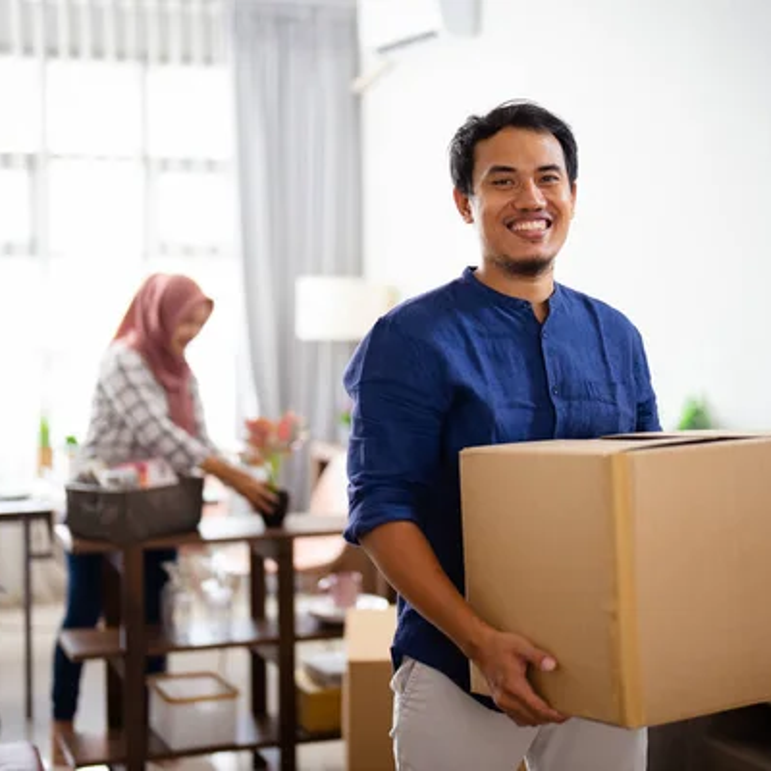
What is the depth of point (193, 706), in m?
3.510
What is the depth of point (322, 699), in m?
3.529
